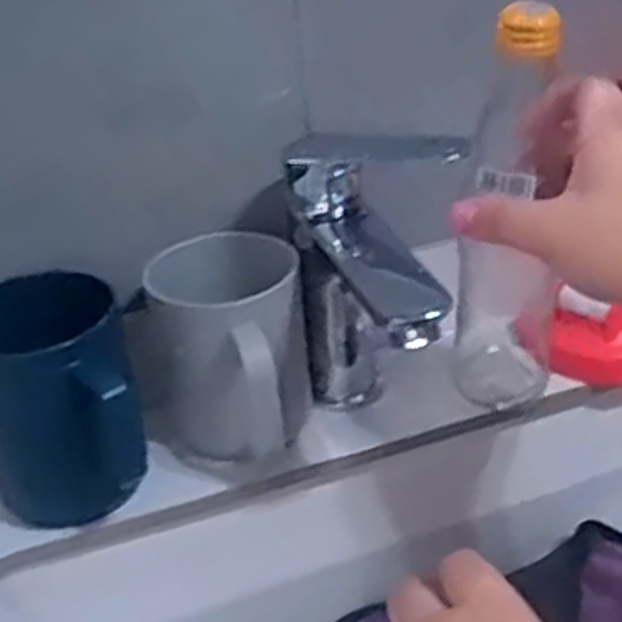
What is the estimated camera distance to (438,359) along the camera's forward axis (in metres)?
0.603

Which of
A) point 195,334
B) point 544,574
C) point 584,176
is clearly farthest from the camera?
point 544,574

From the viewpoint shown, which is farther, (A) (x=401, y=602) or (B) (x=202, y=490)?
(B) (x=202, y=490)

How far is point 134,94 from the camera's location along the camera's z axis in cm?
58.9

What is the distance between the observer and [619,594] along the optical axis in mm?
550

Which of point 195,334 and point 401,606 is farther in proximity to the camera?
point 195,334

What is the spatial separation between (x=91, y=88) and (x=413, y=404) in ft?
0.869

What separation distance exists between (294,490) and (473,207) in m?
0.199

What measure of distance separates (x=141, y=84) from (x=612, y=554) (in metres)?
0.396

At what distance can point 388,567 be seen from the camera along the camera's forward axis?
0.597 metres

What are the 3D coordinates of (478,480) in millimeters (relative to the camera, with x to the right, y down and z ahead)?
(105, 106, 609)

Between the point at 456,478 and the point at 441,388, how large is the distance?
5.8 cm

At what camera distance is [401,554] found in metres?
0.596

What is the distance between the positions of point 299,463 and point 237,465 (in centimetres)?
3.4

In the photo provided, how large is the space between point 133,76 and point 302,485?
0.255 meters

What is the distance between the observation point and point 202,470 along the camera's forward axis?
55.7 cm

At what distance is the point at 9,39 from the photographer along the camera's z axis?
57.4 centimetres

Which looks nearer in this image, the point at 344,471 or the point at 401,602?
the point at 401,602

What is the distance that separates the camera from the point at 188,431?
0.567 m

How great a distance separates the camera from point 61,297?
1.666 ft

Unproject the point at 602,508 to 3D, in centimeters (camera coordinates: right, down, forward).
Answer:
(19.0, 12.9, 63.0)

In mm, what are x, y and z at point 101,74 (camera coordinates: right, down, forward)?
(-120, -137, 584)

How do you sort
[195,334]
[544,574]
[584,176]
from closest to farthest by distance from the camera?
1. [584,176]
2. [195,334]
3. [544,574]
